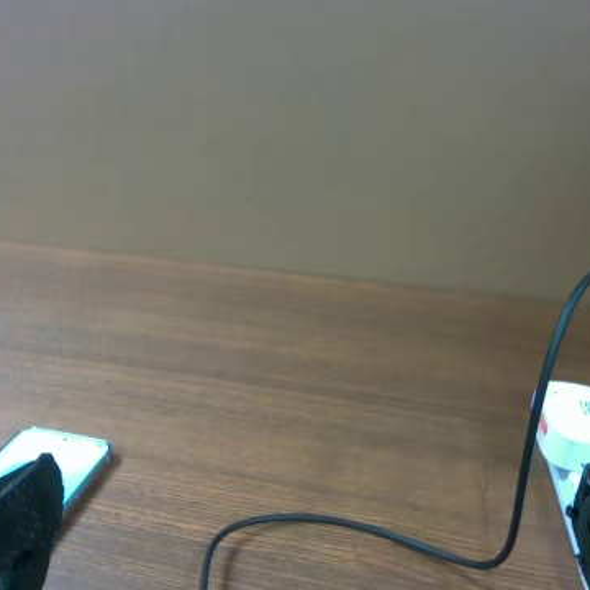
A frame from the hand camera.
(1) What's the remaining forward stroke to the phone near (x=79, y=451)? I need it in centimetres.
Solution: 19.9
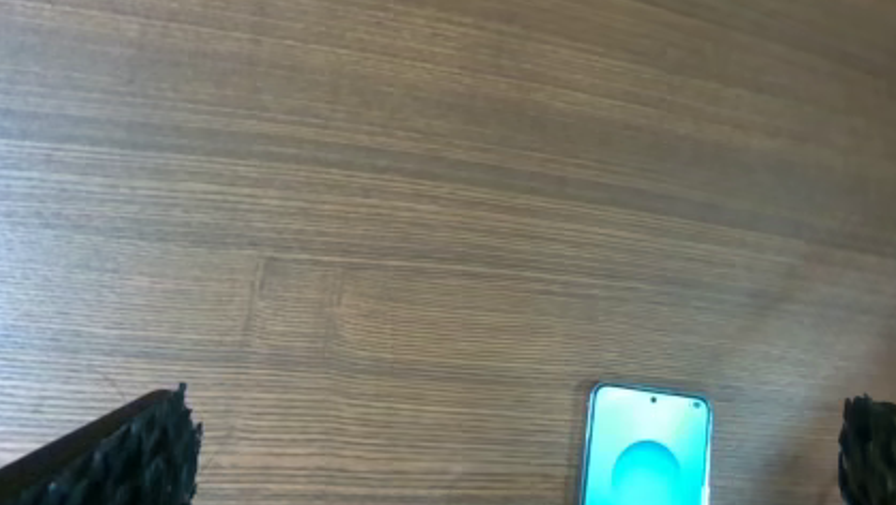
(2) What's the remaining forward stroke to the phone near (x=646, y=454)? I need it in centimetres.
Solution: 19.1
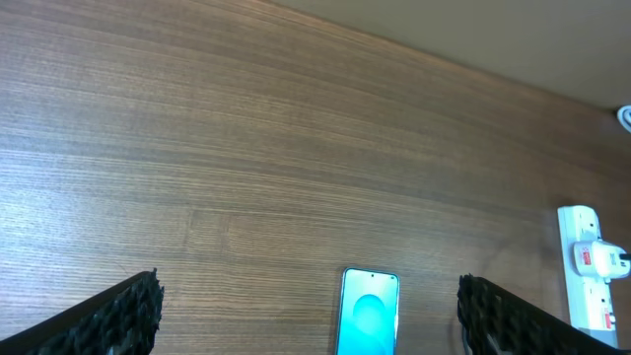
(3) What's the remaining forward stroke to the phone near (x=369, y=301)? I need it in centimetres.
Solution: 19.1
